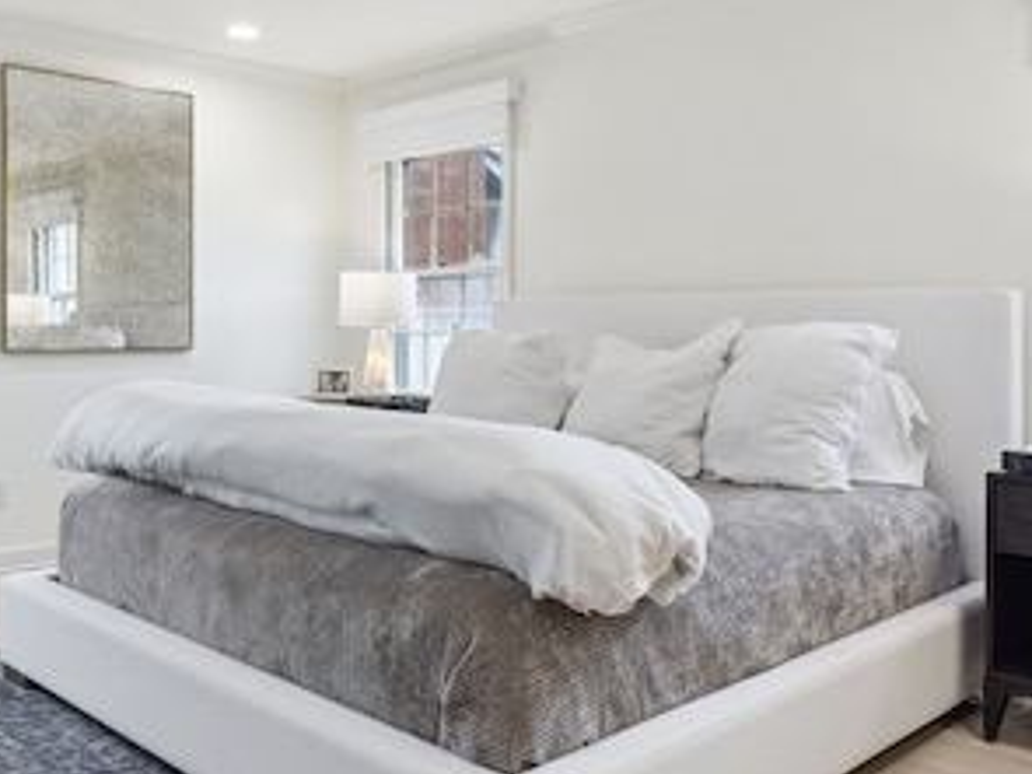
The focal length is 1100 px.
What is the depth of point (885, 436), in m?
3.31
